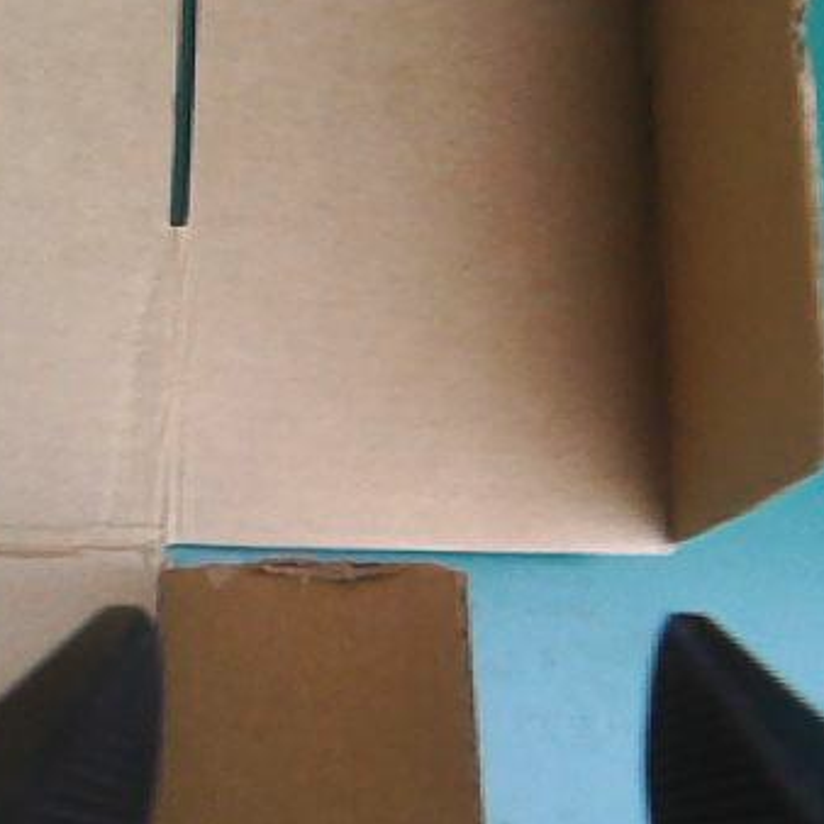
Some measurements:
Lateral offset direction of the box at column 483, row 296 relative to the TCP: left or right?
Right
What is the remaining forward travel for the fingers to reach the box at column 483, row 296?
0.149 m
